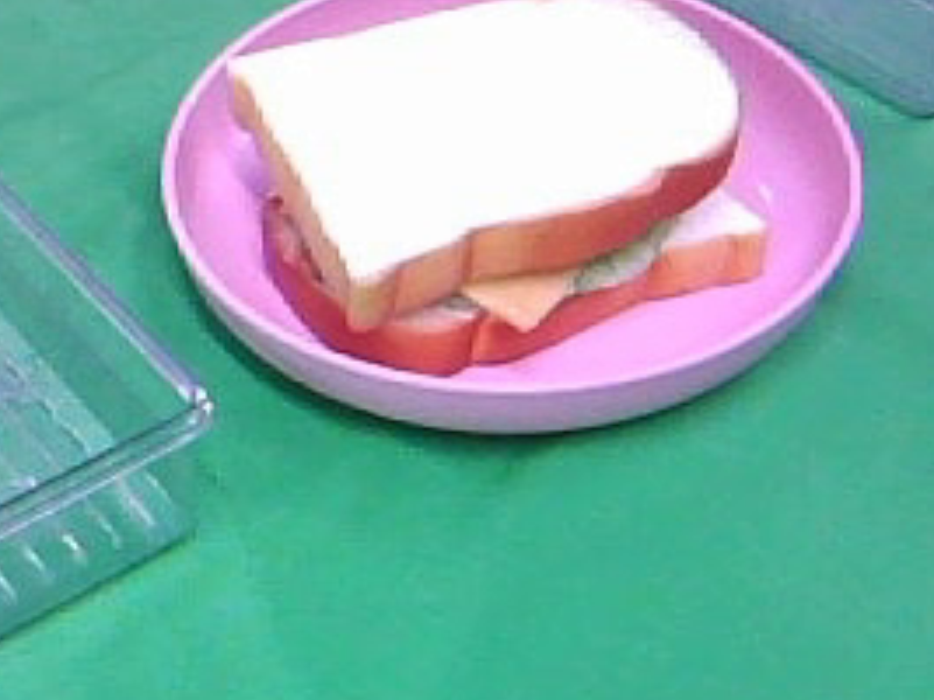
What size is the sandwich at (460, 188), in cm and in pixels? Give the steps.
Actual size ≈ 14.0 cm
Opposite edges: (263, 232), (741, 127)
Size in pixels = √((741 - 263)² + (232 - 127)²) = 489 px
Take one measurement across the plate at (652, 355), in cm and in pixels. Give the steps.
Actual size ≈ 20.6 cm
Opposite edges: (166, 197), (858, 197)
Size in pixels = 858 - 166 = 692 px
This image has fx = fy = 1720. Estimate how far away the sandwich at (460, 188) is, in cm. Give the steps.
Depth = focal length · actual size / size in pixels = 1720 · 14.0 / 489 = 49.2 cm
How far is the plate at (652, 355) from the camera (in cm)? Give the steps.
Depth = focal length · actual size / size in pixels = 1720 · 20.6 / 692 = 51.2 cm
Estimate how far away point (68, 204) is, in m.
0.567
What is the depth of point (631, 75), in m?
0.514
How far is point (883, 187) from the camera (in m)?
0.557
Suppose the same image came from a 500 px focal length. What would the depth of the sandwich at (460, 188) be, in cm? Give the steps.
Depth = focal length · actual size / size in pixels = 500 · 14.0 / 489 = 14.3 cm
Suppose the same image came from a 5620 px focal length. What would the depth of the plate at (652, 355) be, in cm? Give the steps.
Depth = focal length · actual size / size in pixels = 5620 · 20.6 / 692 = 167.3 cm
